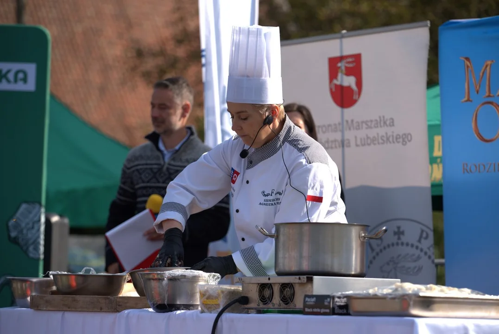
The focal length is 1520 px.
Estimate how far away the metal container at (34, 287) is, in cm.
667.3
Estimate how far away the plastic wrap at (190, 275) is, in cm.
521.7
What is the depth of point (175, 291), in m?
5.18
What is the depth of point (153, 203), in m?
8.68
